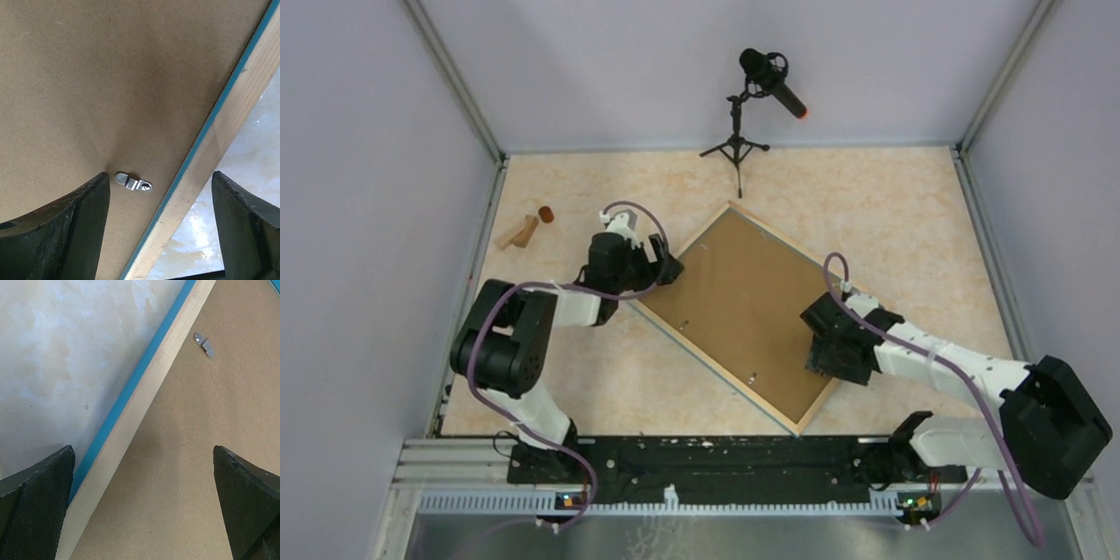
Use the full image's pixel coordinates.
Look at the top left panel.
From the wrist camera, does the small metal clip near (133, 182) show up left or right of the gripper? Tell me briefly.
Left, no doubt.
